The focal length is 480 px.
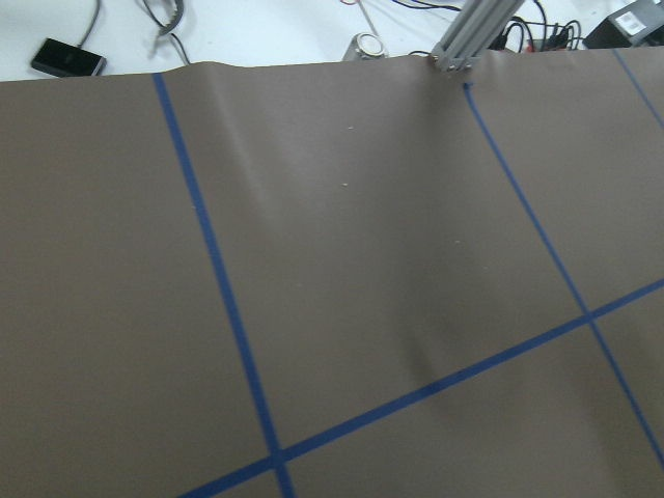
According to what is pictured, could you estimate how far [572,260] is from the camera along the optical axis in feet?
1.978

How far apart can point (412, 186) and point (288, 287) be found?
20.4cm

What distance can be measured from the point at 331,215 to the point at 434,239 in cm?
12.3

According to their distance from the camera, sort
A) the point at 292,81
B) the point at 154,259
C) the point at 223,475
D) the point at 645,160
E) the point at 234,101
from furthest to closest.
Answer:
1. the point at 645,160
2. the point at 292,81
3. the point at 234,101
4. the point at 154,259
5. the point at 223,475

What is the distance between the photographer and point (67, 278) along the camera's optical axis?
391mm

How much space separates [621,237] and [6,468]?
720 millimetres

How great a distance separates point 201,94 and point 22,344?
29.6 centimetres

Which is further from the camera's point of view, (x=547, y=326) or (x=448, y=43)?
(x=448, y=43)

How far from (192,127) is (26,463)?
0.324 metres

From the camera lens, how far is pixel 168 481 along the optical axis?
357 millimetres

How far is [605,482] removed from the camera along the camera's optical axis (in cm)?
48.6

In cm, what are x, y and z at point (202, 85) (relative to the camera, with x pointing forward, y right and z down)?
(51.6, -13.8, -17.7)

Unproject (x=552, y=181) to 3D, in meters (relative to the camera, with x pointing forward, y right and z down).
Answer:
(0.653, 0.299, -0.095)

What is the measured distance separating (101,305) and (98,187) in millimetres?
111

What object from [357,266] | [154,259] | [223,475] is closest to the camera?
[223,475]

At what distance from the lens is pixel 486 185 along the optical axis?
60.6 centimetres

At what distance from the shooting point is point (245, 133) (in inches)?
20.13

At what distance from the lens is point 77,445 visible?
34.6 centimetres

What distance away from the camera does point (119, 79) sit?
0.485 meters

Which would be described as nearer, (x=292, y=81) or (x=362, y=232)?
(x=362, y=232)

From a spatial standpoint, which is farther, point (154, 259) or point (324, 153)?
point (324, 153)

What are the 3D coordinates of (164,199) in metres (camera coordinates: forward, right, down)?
(0.448, -0.156, -0.048)

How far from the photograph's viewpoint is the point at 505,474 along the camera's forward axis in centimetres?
45.2
